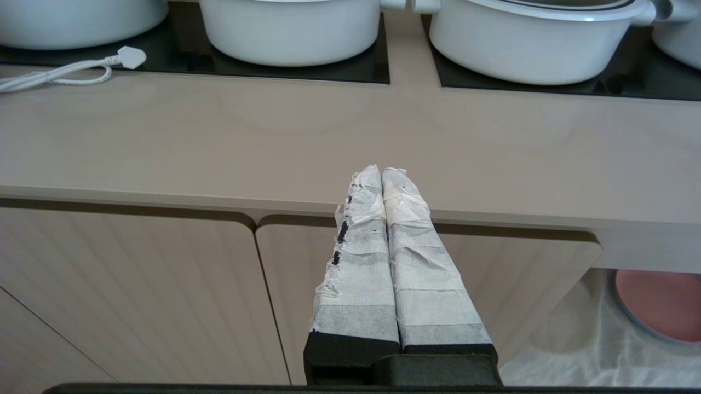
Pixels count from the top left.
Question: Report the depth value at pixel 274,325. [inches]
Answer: Roughly 22.1 in.

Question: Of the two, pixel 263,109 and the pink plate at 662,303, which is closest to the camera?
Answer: Pixel 263,109.

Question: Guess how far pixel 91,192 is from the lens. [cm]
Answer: Roughly 37.1 cm.

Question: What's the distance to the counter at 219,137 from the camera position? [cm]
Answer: Roughly 45.1 cm.

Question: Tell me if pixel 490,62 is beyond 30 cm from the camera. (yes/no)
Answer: Yes.

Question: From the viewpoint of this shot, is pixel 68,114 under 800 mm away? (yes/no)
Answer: Yes.

